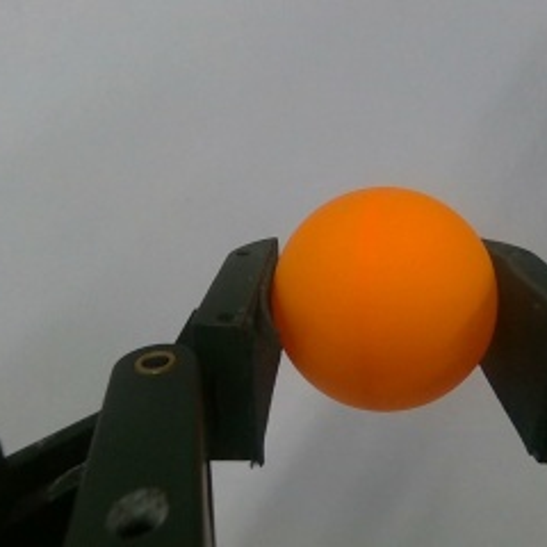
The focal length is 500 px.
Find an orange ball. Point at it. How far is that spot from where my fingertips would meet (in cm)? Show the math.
Where the fingertips would meet: pixel (370, 301), depth ~ 11.2 cm
Orange ball: pixel (384, 283), depth ~ 8.3 cm
Ahead = object depth - fingertip depth = 8.3 - 11.2 = -2.9 cm
Right of the fingertips ~ -0.1 cm
Down from the fingertips ~ -0.5 cm
Total distance = sqrt(ahead**2 + right**2 + down**2) = sqrt((-2.9)**2 + (-0.1)**2 + (-0.5)**2) = 2.9 cm
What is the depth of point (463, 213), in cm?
22.9
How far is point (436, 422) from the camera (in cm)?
18.9
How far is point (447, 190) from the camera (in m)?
0.233
